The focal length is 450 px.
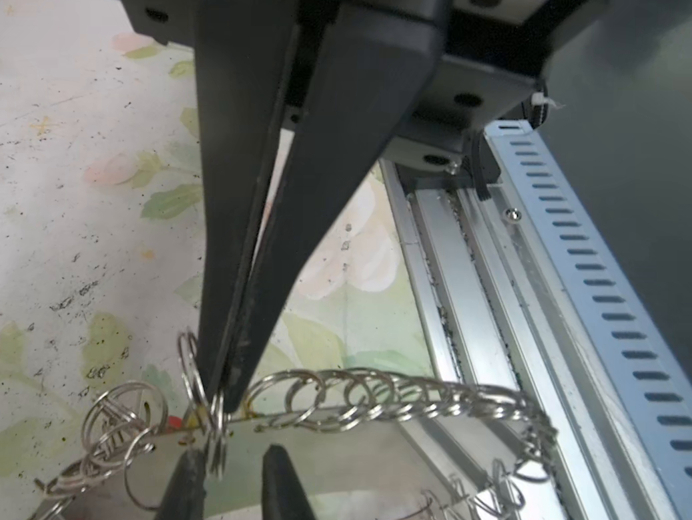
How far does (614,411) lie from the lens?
0.917 feet

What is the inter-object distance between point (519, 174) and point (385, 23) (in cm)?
31.9

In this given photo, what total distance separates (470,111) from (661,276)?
0.892 ft

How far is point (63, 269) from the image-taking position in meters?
0.265

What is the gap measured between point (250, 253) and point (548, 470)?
0.204m

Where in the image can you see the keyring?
(354, 417)

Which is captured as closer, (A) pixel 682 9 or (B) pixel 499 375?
(B) pixel 499 375

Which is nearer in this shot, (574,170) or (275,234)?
(275,234)

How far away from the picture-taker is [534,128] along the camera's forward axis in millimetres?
411

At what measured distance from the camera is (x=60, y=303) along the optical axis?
252 mm

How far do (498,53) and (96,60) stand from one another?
43.4 cm

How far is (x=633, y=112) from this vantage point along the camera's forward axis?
1.427ft

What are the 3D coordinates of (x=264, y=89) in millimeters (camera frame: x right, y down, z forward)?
(-15, -29, 79)

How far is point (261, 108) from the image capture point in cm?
7.9

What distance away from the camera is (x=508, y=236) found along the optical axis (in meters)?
0.338

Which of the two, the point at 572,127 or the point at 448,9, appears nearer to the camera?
the point at 448,9

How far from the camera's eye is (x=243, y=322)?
9.0 centimetres

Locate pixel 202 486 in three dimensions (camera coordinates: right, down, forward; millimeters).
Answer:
(-28, 41, 87)
